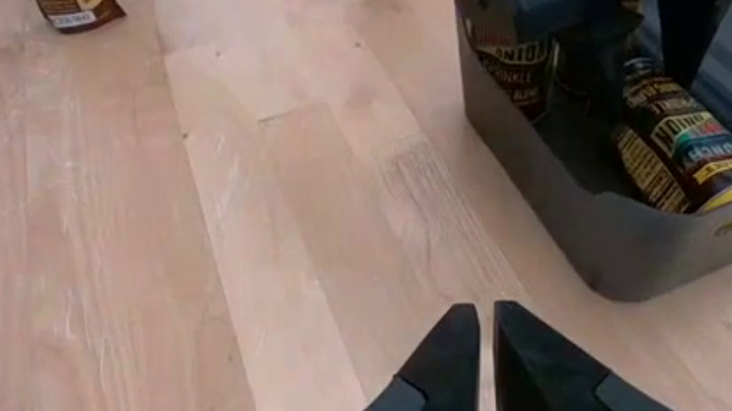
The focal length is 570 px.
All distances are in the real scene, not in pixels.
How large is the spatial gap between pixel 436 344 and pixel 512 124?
0.227 meters

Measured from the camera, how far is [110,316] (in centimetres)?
30.0

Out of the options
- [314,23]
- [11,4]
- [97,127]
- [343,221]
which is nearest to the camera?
[343,221]

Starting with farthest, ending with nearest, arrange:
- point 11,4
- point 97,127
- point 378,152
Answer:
point 11,4 > point 97,127 > point 378,152

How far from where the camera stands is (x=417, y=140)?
0.358m

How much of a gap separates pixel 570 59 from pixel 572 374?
254 millimetres

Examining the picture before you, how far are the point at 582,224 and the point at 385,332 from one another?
10.7 centimetres

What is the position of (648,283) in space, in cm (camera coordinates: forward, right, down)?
(25.1, 13.0, 3.6)

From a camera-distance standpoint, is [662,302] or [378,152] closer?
[662,302]

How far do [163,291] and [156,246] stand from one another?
0.032 m

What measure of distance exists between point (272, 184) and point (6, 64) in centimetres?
24.5

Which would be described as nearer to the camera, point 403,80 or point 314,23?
point 403,80

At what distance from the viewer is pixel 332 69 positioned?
1.340ft

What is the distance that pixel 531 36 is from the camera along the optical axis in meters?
0.235

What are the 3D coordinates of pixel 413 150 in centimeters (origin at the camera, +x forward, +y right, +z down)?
(35.1, 3.0, -3.3)

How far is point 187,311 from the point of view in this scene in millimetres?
297

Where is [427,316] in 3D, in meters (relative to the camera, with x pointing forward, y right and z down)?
(0.280, 0.031, 0.055)

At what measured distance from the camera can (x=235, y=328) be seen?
0.288 metres

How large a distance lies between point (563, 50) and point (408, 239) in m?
0.129

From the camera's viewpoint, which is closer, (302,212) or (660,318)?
(660,318)

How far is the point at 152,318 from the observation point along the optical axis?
0.296m

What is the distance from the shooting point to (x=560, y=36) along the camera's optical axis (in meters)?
0.275

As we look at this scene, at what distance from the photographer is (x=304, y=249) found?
0.314 metres
